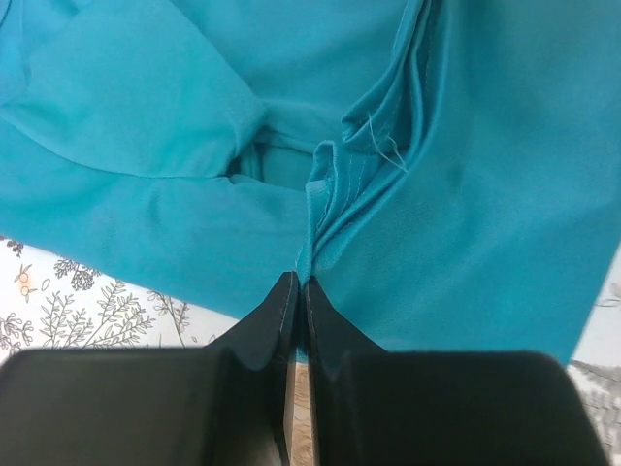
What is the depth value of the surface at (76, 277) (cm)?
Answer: Maybe 25.0cm.
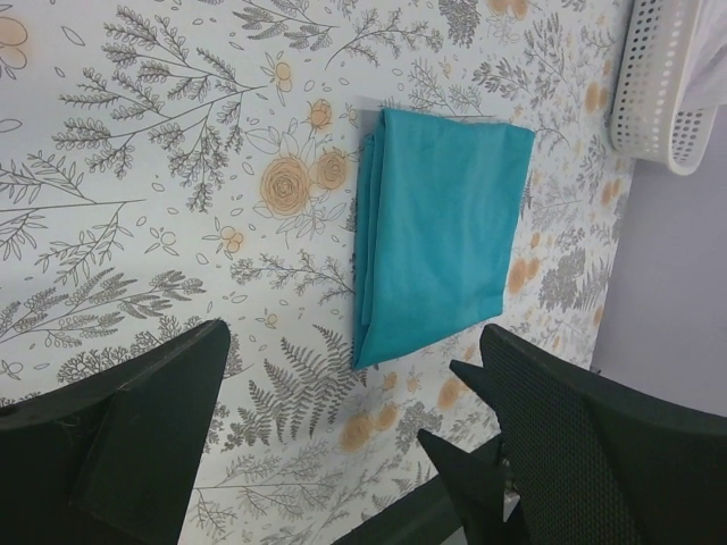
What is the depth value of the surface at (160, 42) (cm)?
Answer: Maybe 22.7cm.
